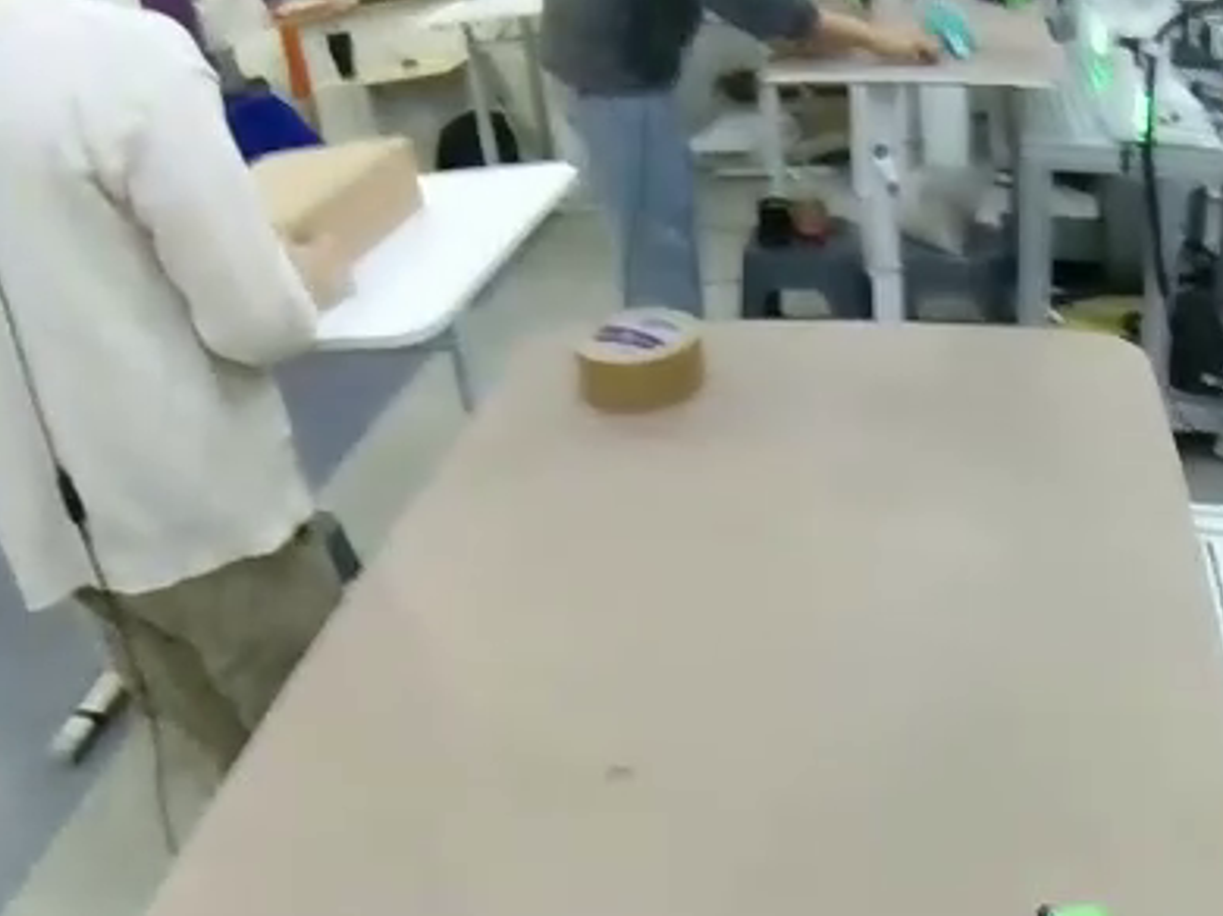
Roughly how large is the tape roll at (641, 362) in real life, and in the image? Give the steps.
Real span ~ 10.6 cm
Edges: (578, 362), (704, 362)
Apparent span = 704 - 578 = 126 px
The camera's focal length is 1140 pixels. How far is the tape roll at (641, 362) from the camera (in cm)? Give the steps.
Distance from the camera = focal length * real span / apparent span = 1140 * 10.6 / 126 = 95.9 cm
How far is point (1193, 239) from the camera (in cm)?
232.0
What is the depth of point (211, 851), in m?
0.628
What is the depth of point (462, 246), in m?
1.375
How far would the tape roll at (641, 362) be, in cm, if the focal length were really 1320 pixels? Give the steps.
Distance from the camera = focal length * real span / apparent span = 1320 * 10.6 / 126 = 111.0 cm
